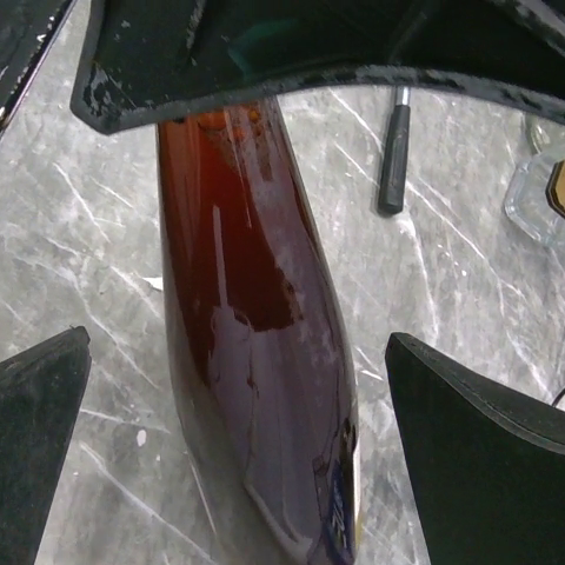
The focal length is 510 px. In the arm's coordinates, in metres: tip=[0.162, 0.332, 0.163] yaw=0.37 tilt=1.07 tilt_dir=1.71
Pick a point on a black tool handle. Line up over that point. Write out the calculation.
Black tool handle: pixel (396, 147)
Going straight down, the gripper lands at: (224, 344)
Error right in the picture ≈ 0.173 m
Error up in the picture ≈ 0.145 m
Picture right, in the arm's axes = (cos(yaw), sin(yaw)) = (cos(0.37), sin(0.37)) = (0.932, 0.362)
Picture up, in the arm's axes = (-sin(yaw), cos(yaw)) = (-0.362, 0.932)
Move = error right × picture right + error up × picture up = 0.173 × (0.932, 0.362) + 0.145 × (-0.362, 0.932) = (0.109, 0.198) m
Goal = tip + move = (0.162, 0.332) + (0.109, 0.198) = (0.271, 0.530) m
Length of the move = √(0.109² + 0.198²) = 0.226 m
Lined up before the move (within 0.02 m)? 0.226 ≥ 0.02, so no
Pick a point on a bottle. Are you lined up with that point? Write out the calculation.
Bottle: pixel (260, 361)
Going straight down, the gripper lands at: (224, 344)
Error right in the picture ≈ 0.012 m
Error up in the picture ≈ -0.006 m
Picture right, in the arm's axes = (cos(yaw), sin(yaw)) = (cos(0.37), sin(0.37)) = (0.932, 0.362)
Picture up, in the arm's axes = (-sin(yaw), cos(yaw)) = (-0.362, 0.932)
Move = error right × picture right + error up × picture up = 0.012 × (0.932, 0.362) + (-0.006) × (-0.362, 0.932) = (0.013, -0.001) m
Goal = tip + move = (0.162, 0.332) + (0.013, -0.001) = (0.175, 0.331) m
Length of the move = √(0.013² + (-0.001)²) = 0.013 m
Lined up (within 0.02 m)? 0.013 < 0.02, so yes
